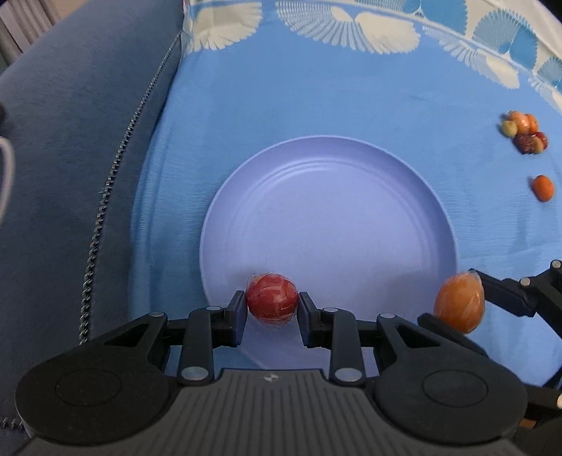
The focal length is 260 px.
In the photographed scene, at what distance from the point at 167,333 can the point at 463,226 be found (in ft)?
0.861

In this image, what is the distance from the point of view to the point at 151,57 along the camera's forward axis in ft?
0.802

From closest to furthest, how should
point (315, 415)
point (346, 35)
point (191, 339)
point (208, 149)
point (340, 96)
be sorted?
point (315, 415) → point (191, 339) → point (208, 149) → point (340, 96) → point (346, 35)

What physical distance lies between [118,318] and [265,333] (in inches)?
4.49

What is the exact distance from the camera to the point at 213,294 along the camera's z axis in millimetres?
179

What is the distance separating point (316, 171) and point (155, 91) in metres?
0.224

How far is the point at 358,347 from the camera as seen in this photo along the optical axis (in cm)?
7.3

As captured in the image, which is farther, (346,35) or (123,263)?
(346,35)

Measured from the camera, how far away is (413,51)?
322mm

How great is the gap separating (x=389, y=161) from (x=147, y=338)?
0.731ft

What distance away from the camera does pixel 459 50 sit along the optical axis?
0.331 metres

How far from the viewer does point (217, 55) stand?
32.2 cm

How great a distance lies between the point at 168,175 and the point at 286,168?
0.113m

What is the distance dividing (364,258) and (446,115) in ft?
0.816

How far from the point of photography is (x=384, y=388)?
0.051m

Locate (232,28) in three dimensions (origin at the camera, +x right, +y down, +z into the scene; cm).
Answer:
(-7.4, -36.4, 35.2)

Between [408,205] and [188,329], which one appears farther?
[408,205]

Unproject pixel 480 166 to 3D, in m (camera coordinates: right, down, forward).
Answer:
(0.252, -0.083, 0.236)

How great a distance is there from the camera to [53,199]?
12.8 centimetres

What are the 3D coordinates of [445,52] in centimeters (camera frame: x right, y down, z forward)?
(33.0, -34.9, 32.6)

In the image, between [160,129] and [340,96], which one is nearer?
[160,129]

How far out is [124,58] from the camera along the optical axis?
19.4 cm

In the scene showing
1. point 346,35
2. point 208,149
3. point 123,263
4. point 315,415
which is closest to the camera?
point 315,415
